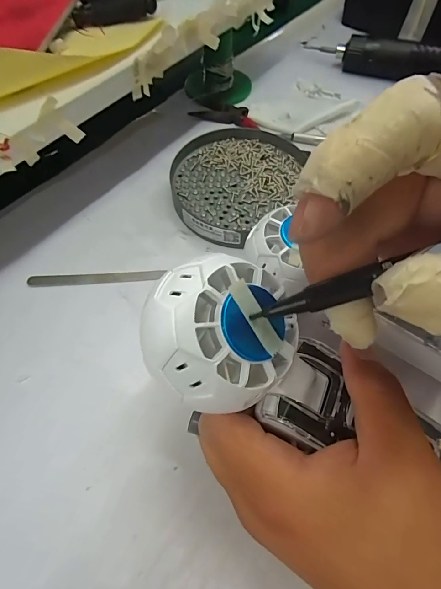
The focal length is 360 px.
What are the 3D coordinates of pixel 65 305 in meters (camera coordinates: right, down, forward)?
(-0.105, 0.007, 0.240)

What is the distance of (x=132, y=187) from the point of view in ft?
0.969

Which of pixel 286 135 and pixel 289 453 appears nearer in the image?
pixel 289 453

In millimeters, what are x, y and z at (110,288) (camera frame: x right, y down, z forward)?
(-77, -4, 248)

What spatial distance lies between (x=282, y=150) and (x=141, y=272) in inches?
6.49

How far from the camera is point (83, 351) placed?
0.229 m

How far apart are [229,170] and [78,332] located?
174 millimetres

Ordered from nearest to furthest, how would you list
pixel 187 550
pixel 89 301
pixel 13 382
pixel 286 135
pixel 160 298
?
pixel 160 298, pixel 187 550, pixel 13 382, pixel 89 301, pixel 286 135

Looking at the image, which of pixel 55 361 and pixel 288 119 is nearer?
pixel 55 361

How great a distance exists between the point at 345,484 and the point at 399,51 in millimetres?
423

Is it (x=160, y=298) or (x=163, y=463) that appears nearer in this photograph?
(x=160, y=298)

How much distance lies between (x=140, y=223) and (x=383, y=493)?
23.1 centimetres

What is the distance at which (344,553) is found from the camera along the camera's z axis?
123 millimetres

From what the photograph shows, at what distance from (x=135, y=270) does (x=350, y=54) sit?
332mm

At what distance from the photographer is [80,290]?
0.245 m

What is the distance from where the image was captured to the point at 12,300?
9.41 inches

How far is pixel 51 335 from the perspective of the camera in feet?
0.757

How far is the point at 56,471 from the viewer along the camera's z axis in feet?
0.625

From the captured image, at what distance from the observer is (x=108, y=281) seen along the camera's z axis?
250mm

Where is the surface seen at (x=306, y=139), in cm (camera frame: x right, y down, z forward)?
(7.8, -14.3, 33.1)

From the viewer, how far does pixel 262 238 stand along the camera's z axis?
8.17 inches

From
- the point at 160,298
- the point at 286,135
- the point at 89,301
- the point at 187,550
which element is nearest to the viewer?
the point at 160,298

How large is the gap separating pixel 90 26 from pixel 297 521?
1.081ft
